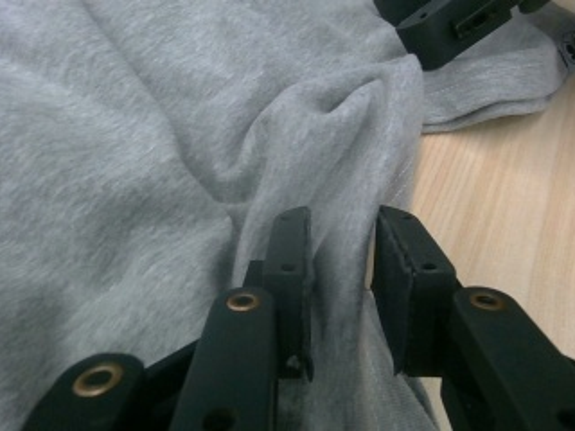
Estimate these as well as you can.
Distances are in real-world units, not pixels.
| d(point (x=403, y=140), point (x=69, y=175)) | 9.5 cm. |
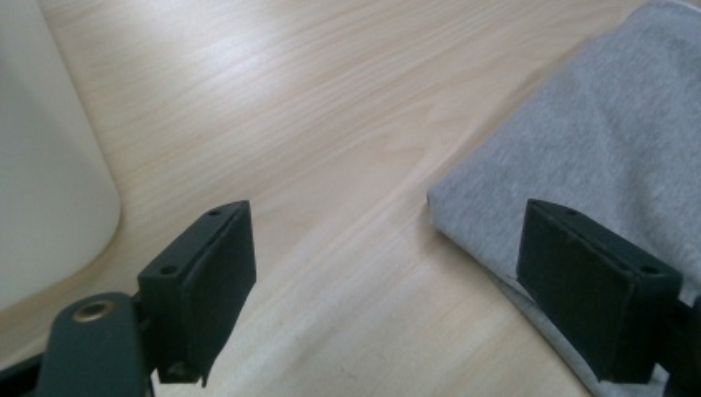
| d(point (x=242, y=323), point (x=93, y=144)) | 14.0 cm. |
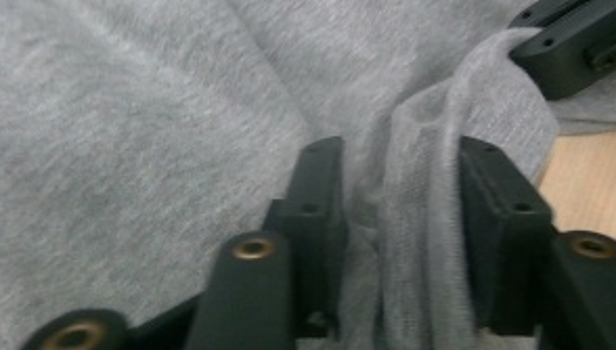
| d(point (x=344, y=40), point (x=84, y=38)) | 7.6 cm. |
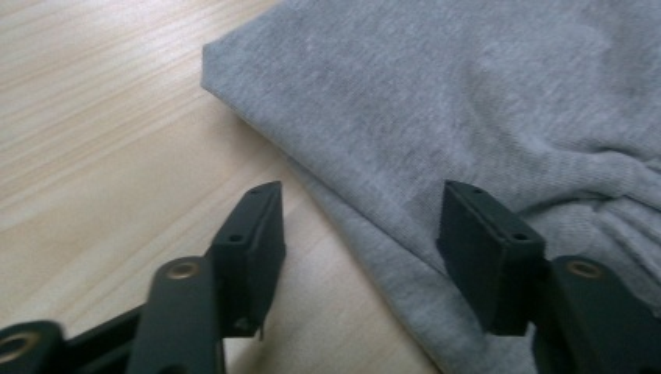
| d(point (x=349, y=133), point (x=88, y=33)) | 13.5 cm. |
